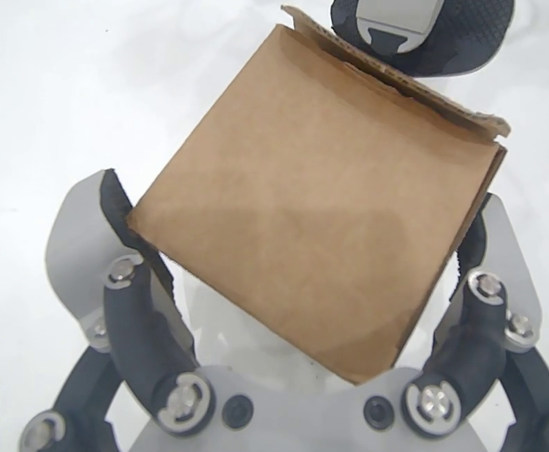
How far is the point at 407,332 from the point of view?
86 millimetres

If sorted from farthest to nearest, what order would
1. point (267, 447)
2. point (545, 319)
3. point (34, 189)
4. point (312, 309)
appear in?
point (34, 189), point (545, 319), point (312, 309), point (267, 447)

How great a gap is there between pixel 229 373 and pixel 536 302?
0.076m

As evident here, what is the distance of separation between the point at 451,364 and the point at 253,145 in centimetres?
7.3

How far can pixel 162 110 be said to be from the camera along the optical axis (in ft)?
0.632

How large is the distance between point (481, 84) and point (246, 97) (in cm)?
16.9

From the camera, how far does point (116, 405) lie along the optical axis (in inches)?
6.44

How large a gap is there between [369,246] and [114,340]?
2.49 inches

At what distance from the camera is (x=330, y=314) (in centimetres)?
8.7

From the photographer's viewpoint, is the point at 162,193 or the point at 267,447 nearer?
the point at 267,447

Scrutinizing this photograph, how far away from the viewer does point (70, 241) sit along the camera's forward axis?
0.092 metres

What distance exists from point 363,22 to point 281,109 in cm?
3.4

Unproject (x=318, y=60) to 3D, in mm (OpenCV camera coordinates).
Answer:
(13, -52, 98)

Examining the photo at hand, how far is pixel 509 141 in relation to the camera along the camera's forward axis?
0.570 ft

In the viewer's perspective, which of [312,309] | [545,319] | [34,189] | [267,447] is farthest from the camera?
[34,189]

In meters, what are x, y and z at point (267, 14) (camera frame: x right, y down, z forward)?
(-0.006, -0.139, 0.202)

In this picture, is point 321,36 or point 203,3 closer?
point 321,36

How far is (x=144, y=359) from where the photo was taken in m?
0.072

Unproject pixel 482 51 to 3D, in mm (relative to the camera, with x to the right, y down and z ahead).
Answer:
(61, -51, 85)

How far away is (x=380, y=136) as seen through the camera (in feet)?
0.303

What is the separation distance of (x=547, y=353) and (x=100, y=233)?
0.650ft

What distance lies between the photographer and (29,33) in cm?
21.2
